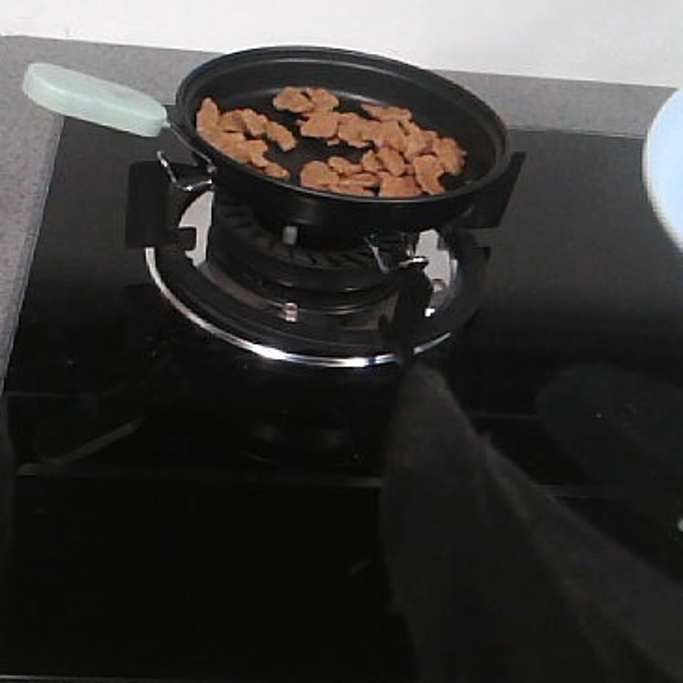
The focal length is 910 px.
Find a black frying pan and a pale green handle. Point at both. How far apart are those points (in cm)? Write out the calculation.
Black frying pan: at (244, 77), depth ≈ 49.7 cm
Pale green handle: at (73, 94), depth ≈ 37.5 cm
Gap across the image ≈ 7.9 cm
Depth gap = 49.7 - 37.5 = 12.2 cm
Distance = √(gap across the image² + depth gap²) = √(7.9² + 12.2²) = 14.5 cm
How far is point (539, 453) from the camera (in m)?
0.401
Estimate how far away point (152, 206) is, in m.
0.454
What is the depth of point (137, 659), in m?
0.308
